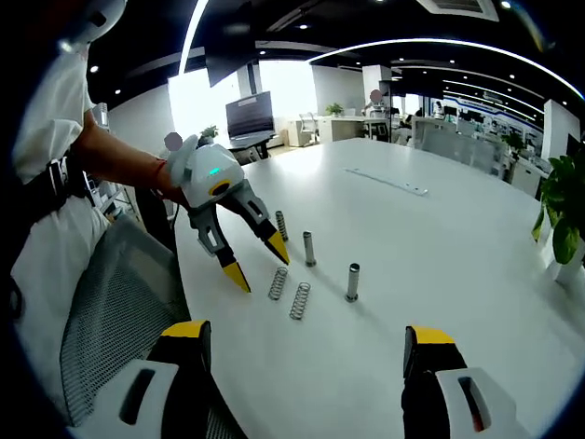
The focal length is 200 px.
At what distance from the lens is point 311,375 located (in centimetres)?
15.7

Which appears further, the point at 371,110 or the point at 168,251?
the point at 371,110

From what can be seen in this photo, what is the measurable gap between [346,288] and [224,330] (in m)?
0.172

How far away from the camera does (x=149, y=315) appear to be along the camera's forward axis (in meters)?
0.198

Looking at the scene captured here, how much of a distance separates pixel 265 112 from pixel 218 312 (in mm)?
980

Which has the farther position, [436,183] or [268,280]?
[436,183]

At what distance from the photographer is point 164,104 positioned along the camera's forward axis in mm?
2924

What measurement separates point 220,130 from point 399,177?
416.1 centimetres

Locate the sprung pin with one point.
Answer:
(281, 226)

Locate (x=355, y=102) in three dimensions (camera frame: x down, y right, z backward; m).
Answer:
(-3.632, 1.855, -5.067)

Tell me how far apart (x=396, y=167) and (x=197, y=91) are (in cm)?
429.5

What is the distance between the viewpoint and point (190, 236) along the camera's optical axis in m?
0.424

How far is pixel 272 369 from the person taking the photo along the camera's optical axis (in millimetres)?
167

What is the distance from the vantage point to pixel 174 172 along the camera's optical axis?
17.8 centimetres

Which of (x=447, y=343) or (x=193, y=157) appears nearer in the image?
(x=447, y=343)

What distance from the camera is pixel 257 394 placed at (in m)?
0.141

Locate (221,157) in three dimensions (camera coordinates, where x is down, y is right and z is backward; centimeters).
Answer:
(-6.7, -7.7, -19.7)

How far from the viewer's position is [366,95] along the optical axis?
15.021 feet
